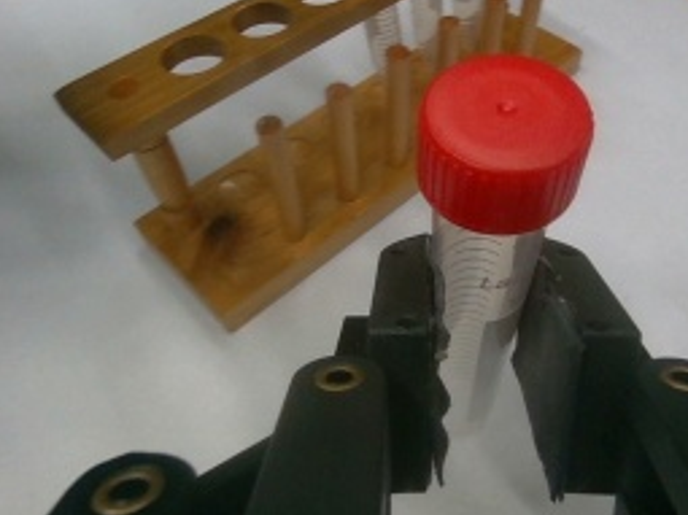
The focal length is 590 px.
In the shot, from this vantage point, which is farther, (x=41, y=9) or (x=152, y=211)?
(x=41, y=9)

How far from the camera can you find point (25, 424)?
22.9cm

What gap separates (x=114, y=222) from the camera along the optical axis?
28.7cm

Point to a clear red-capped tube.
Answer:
(495, 222)

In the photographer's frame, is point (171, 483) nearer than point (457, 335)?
Yes

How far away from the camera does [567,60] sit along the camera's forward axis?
306 mm

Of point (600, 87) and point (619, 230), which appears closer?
point (619, 230)

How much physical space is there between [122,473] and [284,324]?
0.18 meters

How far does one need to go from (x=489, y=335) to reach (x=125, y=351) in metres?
0.19

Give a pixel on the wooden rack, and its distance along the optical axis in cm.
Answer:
[295, 106], 32.6 cm

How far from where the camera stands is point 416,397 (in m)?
0.08

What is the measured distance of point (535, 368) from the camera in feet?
0.28

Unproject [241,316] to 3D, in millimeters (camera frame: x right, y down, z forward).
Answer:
(-39, 24, 240)

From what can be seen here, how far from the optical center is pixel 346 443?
0.06 meters

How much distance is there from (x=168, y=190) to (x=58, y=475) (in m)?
0.11

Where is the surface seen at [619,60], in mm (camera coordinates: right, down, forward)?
(162, -116, 325)

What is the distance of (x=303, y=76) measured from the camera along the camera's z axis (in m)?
0.34

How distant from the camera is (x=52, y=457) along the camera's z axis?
0.22 m

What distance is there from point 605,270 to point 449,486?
0.12 meters
